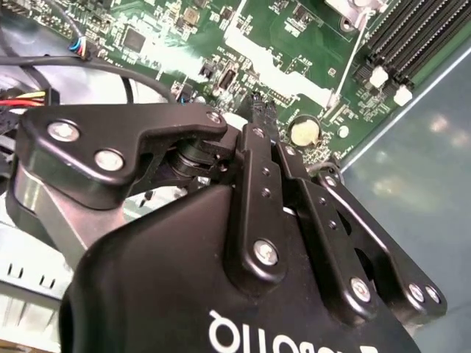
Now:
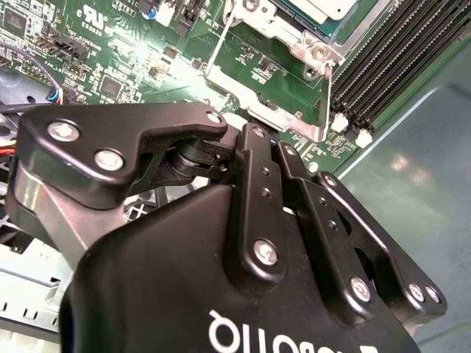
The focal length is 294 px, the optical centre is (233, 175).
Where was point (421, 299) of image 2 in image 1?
on the gripper
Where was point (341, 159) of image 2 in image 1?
[373, 123]
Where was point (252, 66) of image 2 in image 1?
[286, 16]
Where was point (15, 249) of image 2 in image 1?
hidden
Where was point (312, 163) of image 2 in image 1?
[342, 127]
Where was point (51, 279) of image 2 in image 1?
hidden
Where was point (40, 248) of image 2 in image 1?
hidden
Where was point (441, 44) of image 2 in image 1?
out of view
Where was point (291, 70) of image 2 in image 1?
[327, 21]
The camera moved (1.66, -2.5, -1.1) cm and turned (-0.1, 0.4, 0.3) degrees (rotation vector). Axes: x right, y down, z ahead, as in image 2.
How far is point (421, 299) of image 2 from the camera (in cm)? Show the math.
Match in image 1: it moves with the camera, so can't triangulate
Depth ≈ 9.0 cm
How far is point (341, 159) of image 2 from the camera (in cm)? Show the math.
Match in image 1: (373, 123)
Lens distortion: small
With the camera's turn undone = (373, 123) rotated by (0.1, -0.4, -0.3) degrees = (370, 122)
Shift in y = 122 − 159 = -37 px
Pixels from centre = 122 − 175 = -53 px
Depth = (focal length × move down − pixels from centre × move ahead) / shift = (294 × (-2.5) − (-53) × (-1.1)) / (-37) = (-735 − 58.3) / (-37) = -793.3 / (-37) = 21.4 cm
